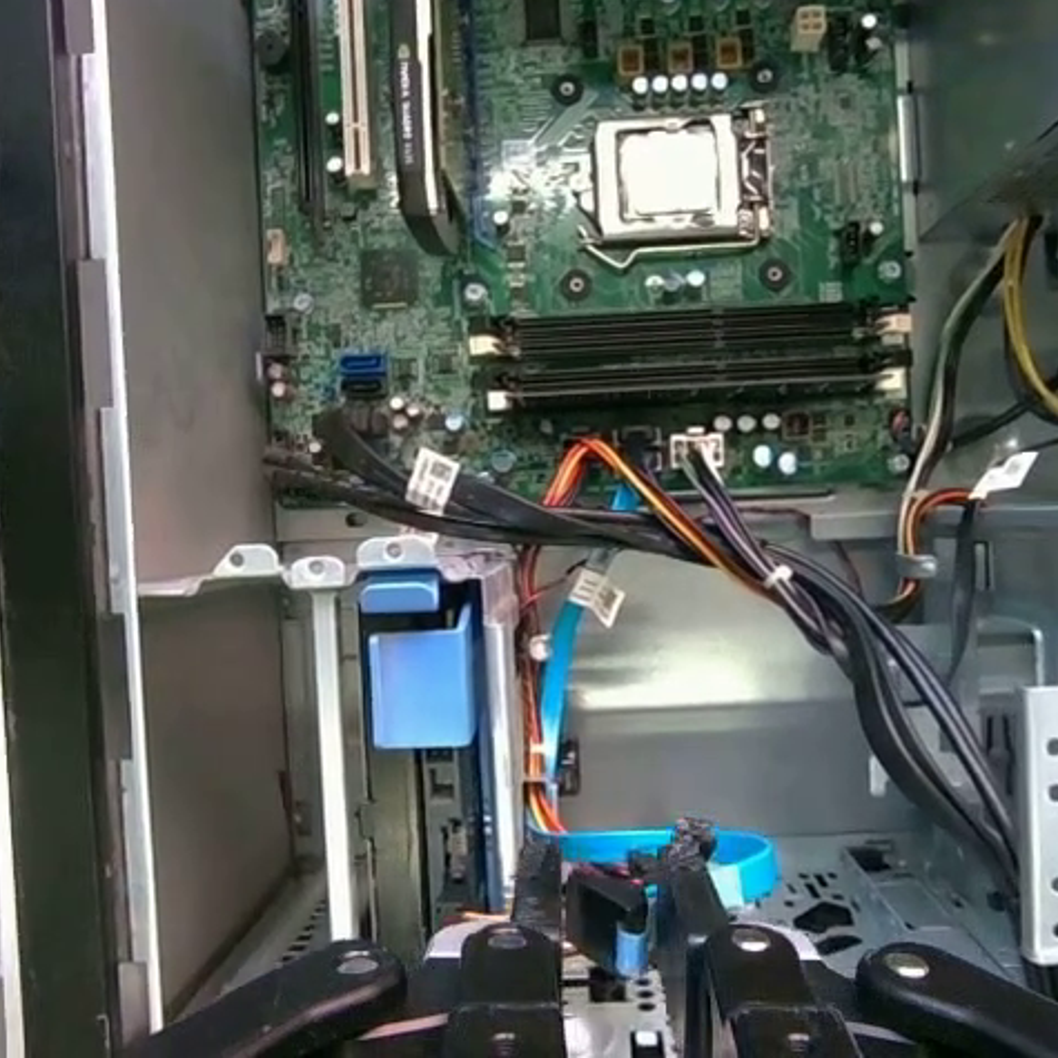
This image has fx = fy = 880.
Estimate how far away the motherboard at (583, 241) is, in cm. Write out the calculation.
Actual size ≈ 24.4 cm
Endpoints: (263, 241), (903, 241)
Size in the image = 903 − 263 = 640 px
Distance from the camera = focal length × actual size ÷ size in the image = 880 × 24.4 ÷ 640 = 33.5 cm
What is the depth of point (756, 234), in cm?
33.1
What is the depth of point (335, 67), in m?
0.335
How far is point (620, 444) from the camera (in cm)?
32.9
